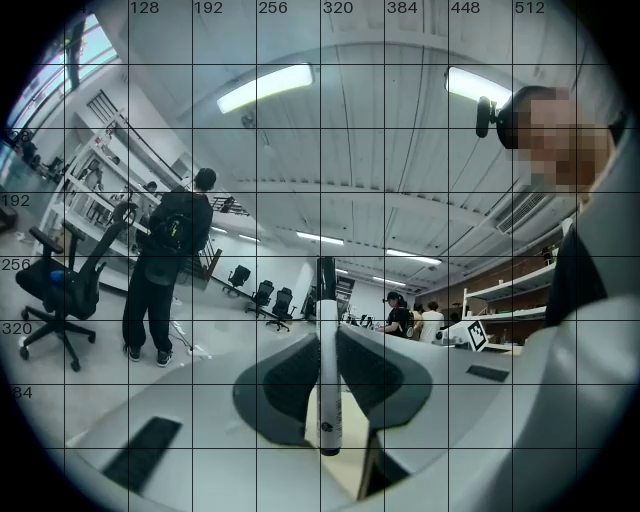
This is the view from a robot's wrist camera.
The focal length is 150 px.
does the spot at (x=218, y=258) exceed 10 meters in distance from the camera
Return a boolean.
False
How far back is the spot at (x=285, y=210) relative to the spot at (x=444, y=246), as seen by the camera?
0.84 meters
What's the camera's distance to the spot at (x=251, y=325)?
3.30 meters
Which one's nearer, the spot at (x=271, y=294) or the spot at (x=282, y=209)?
The spot at (x=282, y=209)
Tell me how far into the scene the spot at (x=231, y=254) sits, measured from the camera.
5.11 meters
